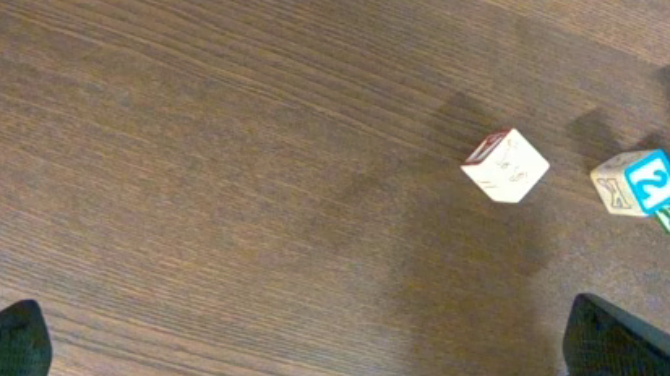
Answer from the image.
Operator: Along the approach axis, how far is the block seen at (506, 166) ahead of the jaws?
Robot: Roughly 18.7cm.
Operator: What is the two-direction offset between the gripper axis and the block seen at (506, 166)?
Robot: 10.9cm to the right / 6.9cm down.
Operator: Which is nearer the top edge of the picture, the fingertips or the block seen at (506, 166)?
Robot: The block seen at (506, 166).
